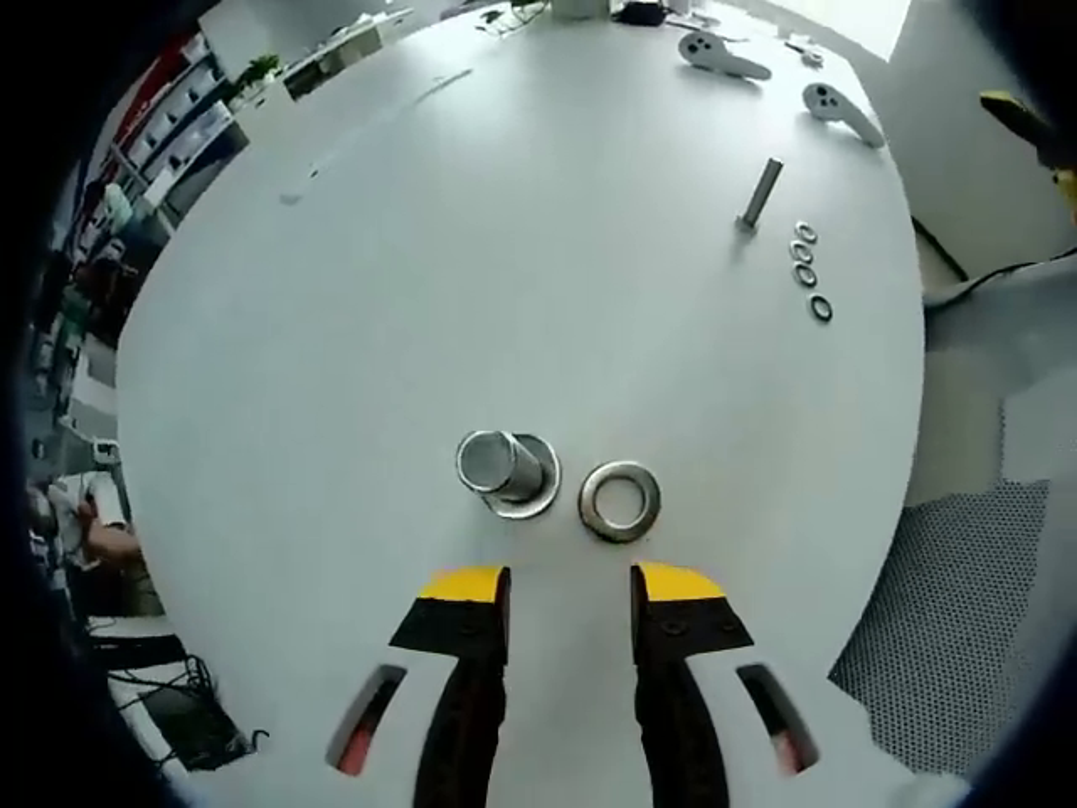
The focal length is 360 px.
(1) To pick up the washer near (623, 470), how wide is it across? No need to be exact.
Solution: 4 centimeters
